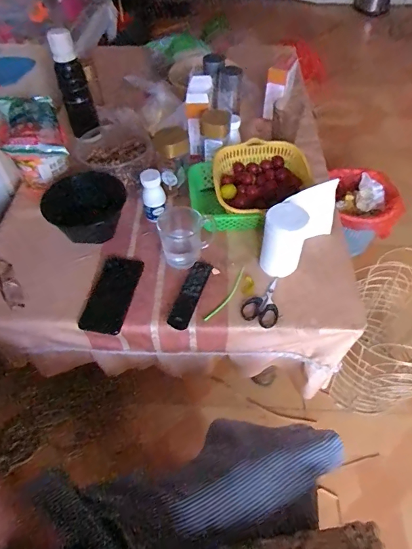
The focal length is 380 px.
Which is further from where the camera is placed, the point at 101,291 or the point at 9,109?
the point at 9,109

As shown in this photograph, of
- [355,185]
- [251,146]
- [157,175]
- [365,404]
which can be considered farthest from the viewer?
[355,185]

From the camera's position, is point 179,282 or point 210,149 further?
point 210,149

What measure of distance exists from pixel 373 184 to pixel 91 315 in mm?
976

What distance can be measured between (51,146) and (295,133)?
577 mm

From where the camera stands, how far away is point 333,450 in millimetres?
517

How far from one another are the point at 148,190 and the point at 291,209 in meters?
0.29

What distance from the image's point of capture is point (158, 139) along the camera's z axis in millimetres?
785

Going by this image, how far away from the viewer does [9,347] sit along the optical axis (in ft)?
2.42

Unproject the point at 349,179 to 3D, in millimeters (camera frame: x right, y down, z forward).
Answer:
(464, -306, 1231)

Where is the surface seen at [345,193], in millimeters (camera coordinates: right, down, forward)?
(452, -263, 1232)

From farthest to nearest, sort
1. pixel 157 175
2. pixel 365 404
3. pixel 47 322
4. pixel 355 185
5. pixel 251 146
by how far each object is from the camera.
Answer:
pixel 355 185 > pixel 365 404 > pixel 251 146 > pixel 157 175 > pixel 47 322

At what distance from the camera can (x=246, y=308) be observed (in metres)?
0.68

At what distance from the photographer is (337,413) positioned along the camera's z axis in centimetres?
98.7

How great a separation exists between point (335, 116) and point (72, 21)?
129.0 centimetres

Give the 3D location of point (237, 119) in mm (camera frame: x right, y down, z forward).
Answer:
(71, -351, 861)

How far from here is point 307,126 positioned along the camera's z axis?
3.295ft

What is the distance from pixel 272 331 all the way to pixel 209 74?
625 mm

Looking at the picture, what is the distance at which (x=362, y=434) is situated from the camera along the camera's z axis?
0.96 metres

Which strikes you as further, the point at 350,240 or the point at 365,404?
the point at 350,240

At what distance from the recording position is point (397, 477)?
0.89 metres

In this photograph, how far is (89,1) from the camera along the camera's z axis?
4.985ft

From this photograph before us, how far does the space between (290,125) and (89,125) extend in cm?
49.1
